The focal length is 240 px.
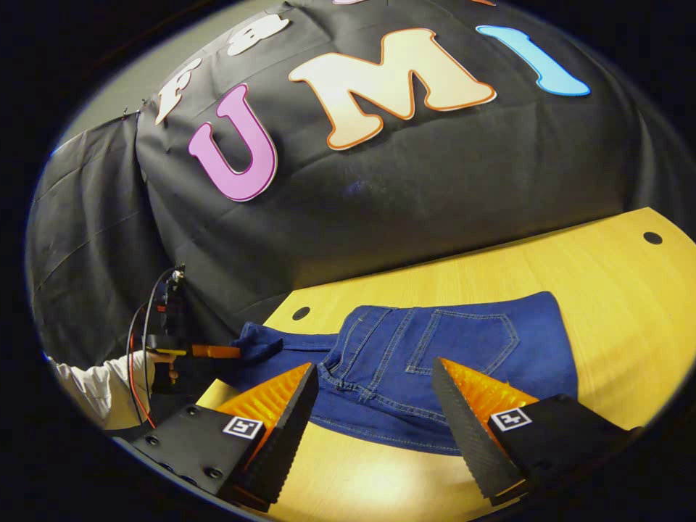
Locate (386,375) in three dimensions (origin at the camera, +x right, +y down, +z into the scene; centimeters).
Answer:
(4.3, 15.8, 24.9)

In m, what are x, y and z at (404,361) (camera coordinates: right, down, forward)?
(0.067, 0.139, 0.251)

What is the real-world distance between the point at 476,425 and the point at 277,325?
0.603 m

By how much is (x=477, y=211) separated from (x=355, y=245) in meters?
0.286

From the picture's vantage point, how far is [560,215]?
1.085 feet

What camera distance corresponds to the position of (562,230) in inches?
13.46

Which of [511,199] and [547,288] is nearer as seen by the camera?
[547,288]

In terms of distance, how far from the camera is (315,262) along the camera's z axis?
605mm

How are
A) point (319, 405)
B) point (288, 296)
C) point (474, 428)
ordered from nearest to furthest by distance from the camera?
point (474, 428) → point (319, 405) → point (288, 296)

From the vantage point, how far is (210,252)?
2.294ft

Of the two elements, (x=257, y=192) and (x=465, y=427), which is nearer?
(x=465, y=427)

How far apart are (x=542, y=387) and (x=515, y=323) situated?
99mm

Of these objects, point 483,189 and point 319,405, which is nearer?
point 319,405

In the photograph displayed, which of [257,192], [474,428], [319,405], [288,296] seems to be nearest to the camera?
[474,428]

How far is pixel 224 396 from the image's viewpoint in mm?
361

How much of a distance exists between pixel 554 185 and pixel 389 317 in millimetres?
444

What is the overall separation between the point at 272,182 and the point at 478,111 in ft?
1.536

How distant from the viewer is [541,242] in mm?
356

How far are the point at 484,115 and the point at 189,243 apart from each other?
0.947 metres

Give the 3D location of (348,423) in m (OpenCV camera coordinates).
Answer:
(-0.006, 0.217, 0.210)

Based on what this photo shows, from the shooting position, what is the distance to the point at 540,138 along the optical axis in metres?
0.262

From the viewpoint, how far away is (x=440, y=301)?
1.231ft

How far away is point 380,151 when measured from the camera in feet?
1.293
